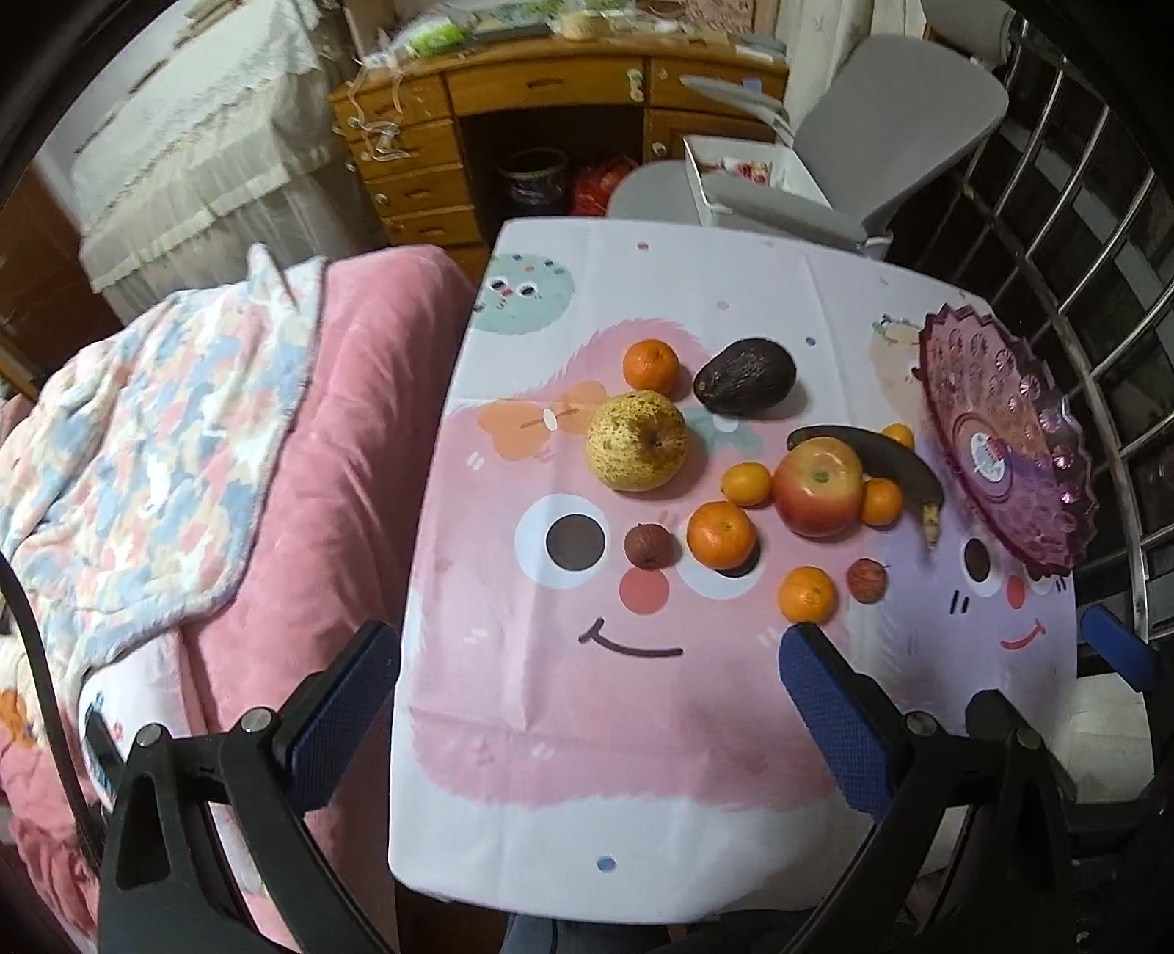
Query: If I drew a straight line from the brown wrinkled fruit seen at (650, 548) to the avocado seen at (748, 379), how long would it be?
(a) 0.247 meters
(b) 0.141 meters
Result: (b)
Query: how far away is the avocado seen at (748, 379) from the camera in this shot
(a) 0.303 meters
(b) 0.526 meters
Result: (a)
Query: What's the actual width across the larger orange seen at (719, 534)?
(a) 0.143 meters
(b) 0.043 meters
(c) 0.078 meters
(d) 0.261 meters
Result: (b)
